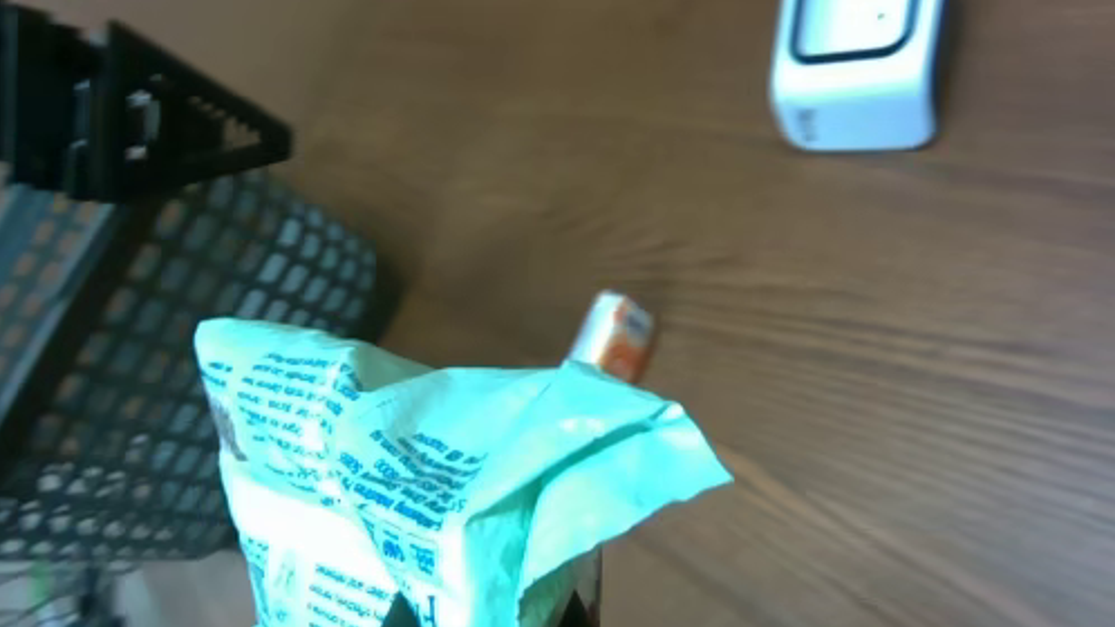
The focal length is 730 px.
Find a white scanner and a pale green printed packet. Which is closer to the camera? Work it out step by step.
White scanner: pixel (860, 16), depth ~ 41.9 cm
Pale green printed packet: pixel (486, 469), depth ~ 8.4 cm
Compare the depths: 8.4 < 41.9
Closer to the camera: pale green printed packet
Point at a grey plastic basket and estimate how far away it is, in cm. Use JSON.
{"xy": [43, 444], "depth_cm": 52.7}
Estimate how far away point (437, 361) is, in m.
0.644
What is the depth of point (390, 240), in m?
0.751
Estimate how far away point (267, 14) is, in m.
0.967
